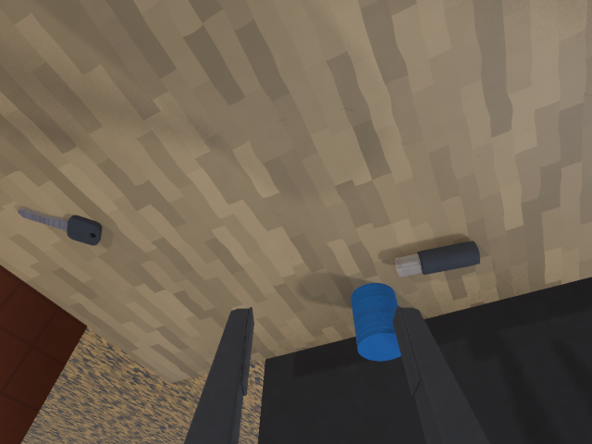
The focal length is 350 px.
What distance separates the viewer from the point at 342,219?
0.692ft

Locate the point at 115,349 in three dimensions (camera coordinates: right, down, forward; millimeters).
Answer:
(-857, 603, 1636)

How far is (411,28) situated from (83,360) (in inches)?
80.76

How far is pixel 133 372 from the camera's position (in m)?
1.77

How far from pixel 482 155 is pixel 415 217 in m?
0.05

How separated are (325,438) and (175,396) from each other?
1.80 m

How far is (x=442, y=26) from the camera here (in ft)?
0.48

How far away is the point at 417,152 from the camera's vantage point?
182 millimetres

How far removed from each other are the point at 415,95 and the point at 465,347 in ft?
1.24

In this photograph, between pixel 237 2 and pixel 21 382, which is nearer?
pixel 237 2

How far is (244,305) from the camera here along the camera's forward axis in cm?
26.4

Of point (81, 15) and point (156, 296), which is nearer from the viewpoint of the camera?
point (81, 15)

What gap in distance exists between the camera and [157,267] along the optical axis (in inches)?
9.43

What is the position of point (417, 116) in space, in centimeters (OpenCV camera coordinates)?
(6.0, -5.2, 17.0)

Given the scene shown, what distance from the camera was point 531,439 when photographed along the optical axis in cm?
34.1

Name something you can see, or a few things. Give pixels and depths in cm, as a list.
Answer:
- plug (438, 259): 21.4 cm
- cylinder (375, 321): 22.2 cm
- key (71, 226): 21.2 cm

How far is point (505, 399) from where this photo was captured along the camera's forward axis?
37.5cm

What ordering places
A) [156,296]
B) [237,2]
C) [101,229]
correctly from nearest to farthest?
[237,2] → [101,229] → [156,296]
